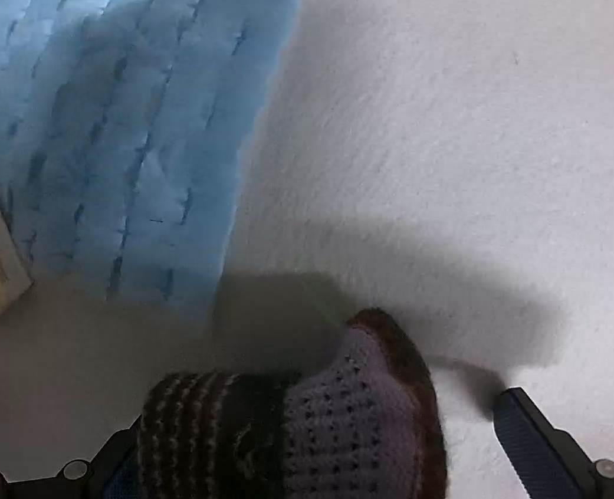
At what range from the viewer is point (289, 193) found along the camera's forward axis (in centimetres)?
9.8

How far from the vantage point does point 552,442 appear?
6.2 cm

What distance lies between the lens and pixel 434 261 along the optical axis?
0.095 metres

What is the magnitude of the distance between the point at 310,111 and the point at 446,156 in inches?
1.56

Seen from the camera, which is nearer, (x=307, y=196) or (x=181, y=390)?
(x=181, y=390)

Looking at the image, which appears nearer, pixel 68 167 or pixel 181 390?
pixel 181 390

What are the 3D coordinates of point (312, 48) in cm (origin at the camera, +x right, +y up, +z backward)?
(0.0, 5.9, -9.5)

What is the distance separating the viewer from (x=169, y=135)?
9.8cm

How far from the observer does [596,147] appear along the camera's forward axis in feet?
0.286

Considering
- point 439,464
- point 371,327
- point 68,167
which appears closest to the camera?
point 439,464

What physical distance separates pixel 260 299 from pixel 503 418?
80 mm

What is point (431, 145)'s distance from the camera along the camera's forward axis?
0.093 meters

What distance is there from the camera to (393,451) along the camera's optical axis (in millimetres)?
57

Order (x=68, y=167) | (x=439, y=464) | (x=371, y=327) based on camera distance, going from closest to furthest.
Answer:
(x=439, y=464) → (x=371, y=327) → (x=68, y=167)

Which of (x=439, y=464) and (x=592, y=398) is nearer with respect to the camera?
(x=439, y=464)

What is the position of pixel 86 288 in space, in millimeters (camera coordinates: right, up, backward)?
(-74, -11, -105)

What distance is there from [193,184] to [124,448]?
0.072 m

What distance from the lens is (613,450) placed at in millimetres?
90

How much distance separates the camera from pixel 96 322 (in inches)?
4.20

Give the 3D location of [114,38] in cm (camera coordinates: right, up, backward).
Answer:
(-6.8, 7.4, -9.7)

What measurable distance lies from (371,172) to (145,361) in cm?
9.0

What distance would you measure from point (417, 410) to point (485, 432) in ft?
0.184

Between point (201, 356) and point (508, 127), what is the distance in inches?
4.50
